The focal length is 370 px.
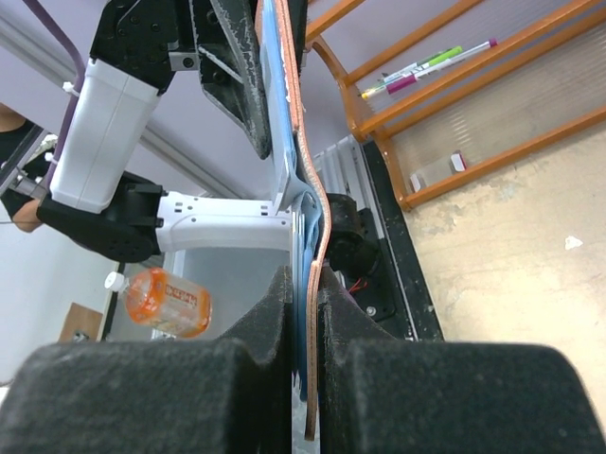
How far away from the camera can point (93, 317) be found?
255.8 cm

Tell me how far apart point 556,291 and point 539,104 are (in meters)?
0.29

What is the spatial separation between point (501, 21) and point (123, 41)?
47.5 centimetres

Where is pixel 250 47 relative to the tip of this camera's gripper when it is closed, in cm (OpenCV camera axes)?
(-2.5, -9.6, 1.2)

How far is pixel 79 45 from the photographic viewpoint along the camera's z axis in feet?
1.85

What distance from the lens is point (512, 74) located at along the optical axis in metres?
0.59

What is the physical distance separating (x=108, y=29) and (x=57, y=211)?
0.666 ft

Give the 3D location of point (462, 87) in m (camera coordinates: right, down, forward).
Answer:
(0.256, -0.242, 0.616)

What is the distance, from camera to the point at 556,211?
0.46 metres

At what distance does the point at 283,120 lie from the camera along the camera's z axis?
0.12 metres

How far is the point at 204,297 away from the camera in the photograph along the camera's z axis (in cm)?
75.0

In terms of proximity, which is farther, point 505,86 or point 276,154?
point 505,86

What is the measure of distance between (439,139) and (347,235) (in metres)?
0.27

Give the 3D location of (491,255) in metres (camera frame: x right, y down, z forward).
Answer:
(0.239, 0.031, 0.484)

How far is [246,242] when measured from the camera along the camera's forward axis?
480 millimetres

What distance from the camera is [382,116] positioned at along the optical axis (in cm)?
49.3

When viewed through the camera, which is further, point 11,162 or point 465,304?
point 11,162

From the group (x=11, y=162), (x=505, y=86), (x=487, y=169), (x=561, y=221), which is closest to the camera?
(x=561, y=221)

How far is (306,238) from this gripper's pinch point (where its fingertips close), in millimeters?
34

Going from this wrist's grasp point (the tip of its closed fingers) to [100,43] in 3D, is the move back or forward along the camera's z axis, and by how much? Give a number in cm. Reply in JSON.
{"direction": "forward", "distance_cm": 11.3}

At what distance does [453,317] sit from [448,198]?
18.5cm

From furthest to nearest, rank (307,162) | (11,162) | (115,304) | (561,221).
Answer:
(115,304)
(11,162)
(561,221)
(307,162)

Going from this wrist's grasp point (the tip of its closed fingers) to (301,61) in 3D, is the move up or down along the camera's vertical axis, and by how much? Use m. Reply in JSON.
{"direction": "up", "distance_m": 0.123}

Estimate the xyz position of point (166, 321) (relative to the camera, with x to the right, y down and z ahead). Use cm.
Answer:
(-26.1, 16.3, 67.5)

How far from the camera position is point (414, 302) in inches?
20.46

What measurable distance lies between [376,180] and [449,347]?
0.66 meters

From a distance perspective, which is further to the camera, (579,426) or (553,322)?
(553,322)
